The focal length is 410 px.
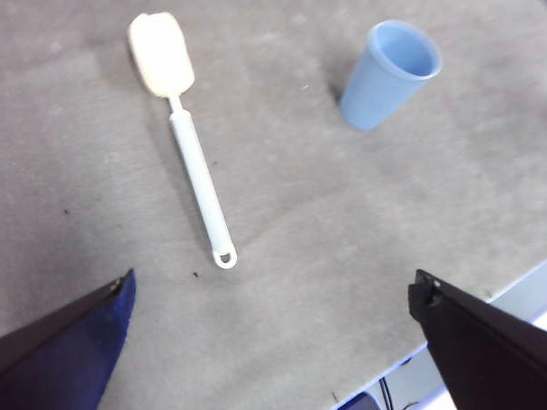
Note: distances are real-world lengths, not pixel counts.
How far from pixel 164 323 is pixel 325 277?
6.13 inches

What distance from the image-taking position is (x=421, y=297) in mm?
127

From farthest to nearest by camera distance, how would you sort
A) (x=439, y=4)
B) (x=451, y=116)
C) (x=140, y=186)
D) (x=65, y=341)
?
(x=439, y=4) > (x=451, y=116) > (x=140, y=186) > (x=65, y=341)

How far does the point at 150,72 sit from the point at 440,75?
1.377 feet

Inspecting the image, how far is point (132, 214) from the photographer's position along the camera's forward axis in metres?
0.371

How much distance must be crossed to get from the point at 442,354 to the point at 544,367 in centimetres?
3.9

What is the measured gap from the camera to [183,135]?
1.307 ft

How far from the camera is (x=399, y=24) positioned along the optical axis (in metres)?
0.433

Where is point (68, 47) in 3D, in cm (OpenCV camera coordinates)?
(-21.5, -16.6, 43.3)

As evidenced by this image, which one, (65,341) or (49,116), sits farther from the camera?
(49,116)

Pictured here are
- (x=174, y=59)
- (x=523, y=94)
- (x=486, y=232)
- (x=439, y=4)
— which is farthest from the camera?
(x=439, y=4)

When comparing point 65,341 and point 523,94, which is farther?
point 523,94

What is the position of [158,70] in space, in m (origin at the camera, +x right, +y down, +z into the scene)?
(-0.115, -0.134, 0.410)

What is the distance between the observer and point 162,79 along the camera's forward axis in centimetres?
41.6

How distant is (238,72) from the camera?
0.489 meters

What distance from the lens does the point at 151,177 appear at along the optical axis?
1.292 ft

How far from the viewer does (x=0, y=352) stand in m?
0.083

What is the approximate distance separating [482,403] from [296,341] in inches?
10.91

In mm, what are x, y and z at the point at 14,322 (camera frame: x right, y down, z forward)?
(-192, 87, 306)

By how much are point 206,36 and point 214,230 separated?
262 mm

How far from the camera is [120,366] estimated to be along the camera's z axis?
31.4 cm

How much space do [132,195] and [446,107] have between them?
0.440 meters

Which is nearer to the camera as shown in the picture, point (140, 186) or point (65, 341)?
point (65, 341)
